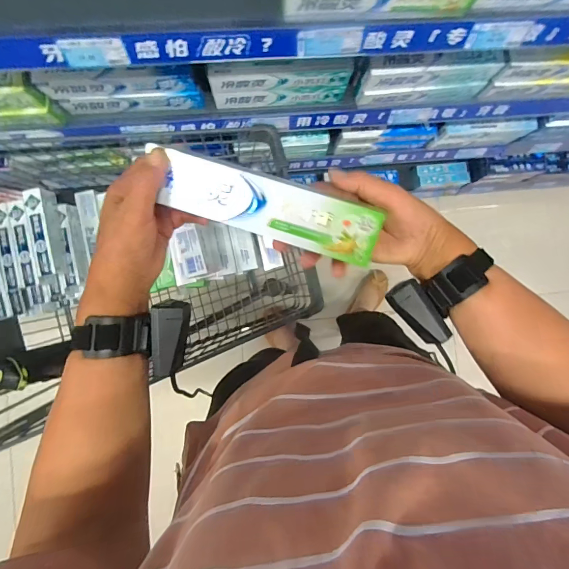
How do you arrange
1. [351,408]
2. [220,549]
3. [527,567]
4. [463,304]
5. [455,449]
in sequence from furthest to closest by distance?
[463,304]
[351,408]
[455,449]
[220,549]
[527,567]

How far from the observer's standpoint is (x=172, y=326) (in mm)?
340

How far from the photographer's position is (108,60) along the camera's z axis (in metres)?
0.446

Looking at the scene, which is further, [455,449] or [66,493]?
[66,493]

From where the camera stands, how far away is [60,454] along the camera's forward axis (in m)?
0.305

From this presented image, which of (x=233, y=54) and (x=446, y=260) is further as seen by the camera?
(x=233, y=54)

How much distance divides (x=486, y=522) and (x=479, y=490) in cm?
1.6

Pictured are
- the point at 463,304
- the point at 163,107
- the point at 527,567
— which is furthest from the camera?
the point at 163,107

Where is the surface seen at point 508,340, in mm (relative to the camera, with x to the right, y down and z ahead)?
(203, 49, 317)

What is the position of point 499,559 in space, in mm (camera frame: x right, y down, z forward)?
(93, 117, 156)

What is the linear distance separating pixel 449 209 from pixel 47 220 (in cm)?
167.5

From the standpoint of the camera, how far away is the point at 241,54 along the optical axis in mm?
444

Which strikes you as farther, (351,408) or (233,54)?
(233,54)

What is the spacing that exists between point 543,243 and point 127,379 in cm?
203.6

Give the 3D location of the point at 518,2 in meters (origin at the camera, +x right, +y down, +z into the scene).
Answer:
(0.288, -0.347, 0.409)

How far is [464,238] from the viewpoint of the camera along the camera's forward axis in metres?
0.351

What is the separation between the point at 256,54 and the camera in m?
0.443

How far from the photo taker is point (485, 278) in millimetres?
333

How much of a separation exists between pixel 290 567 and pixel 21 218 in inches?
30.00

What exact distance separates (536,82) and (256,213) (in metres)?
0.626

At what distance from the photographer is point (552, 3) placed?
409 mm

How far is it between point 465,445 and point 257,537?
4.99 inches

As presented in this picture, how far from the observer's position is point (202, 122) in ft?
2.144
